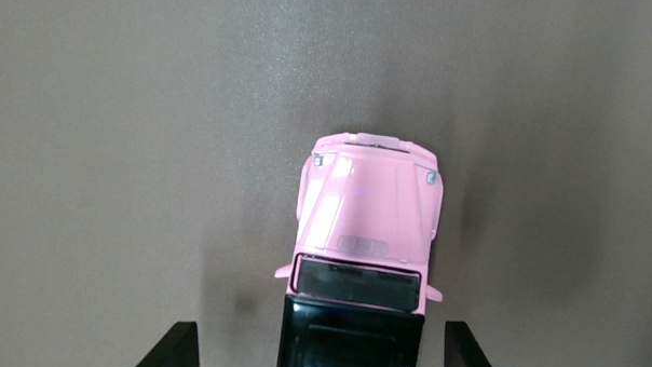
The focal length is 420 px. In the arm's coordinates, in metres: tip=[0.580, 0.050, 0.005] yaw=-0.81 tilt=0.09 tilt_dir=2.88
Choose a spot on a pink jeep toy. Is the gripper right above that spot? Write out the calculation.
Pink jeep toy: at (358, 293)
Where the gripper would land: (322, 329)
Offset right in the image ≈ 0.016 m
Offset up in the image ≈ 0.027 m
Image right, in the arm's axes = (cos(yaw), sin(yaw)) = (cos(-0.81), sin(-0.81)) = (0.689, -0.724)
Image up, in the arm's axes = (-sin(yaw), cos(yaw)) = (0.724, 0.689)
Move = offset right × image right + offset up × image up = 0.016 × (0.689, -0.724) + 0.027 × (0.724, 0.689) = (0.031, 0.007) m
Target = tip + move = (0.580, 0.050) + (0.031, 0.007) = (0.611, 0.057) m
Length of the move = √(0.031² + 0.007²) = 0.032 m
Lined up (within 0.02 m)? 0.032 ≥ 0.02, so no
